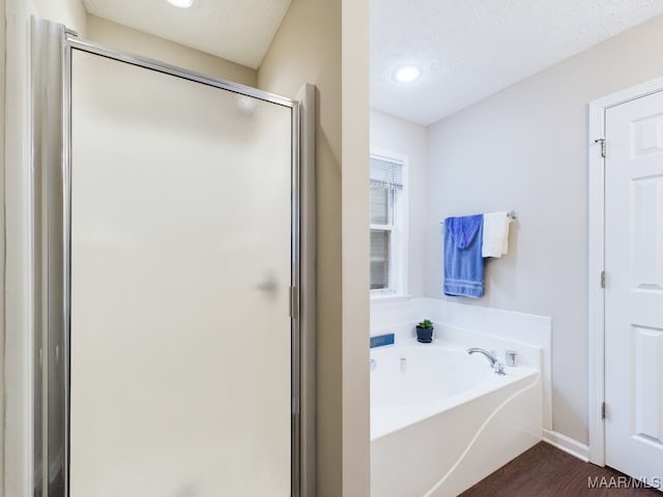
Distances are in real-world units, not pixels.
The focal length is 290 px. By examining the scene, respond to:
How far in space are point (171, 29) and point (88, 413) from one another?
1870 millimetres

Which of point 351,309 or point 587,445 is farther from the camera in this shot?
point 587,445

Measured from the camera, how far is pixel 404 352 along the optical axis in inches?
96.0

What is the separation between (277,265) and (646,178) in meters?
1.98

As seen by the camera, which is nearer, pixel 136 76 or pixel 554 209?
pixel 136 76

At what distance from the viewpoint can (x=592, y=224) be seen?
1741mm

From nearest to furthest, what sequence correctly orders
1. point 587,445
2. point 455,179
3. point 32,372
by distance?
1. point 32,372
2. point 587,445
3. point 455,179

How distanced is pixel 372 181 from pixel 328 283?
172cm

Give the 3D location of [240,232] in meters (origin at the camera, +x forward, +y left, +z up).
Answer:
(1.07, 0.33, 0.06)

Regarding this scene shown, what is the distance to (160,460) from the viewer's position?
934 millimetres

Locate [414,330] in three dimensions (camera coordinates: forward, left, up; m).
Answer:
(2.71, -0.77, -0.76)

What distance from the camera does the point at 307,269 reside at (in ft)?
3.78

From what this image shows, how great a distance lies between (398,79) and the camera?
207 cm

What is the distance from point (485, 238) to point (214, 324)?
200 centimetres

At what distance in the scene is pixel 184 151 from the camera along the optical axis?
97 centimetres

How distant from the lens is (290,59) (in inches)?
55.6

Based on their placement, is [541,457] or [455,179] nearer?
[541,457]

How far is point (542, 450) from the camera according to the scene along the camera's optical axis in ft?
6.13

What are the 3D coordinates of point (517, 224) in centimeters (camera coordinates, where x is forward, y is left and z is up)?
(214, -135, 18)

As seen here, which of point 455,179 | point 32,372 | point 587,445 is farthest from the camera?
point 455,179

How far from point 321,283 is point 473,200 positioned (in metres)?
1.84

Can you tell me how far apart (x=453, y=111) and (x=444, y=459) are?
252 cm

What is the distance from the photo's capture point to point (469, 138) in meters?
2.45
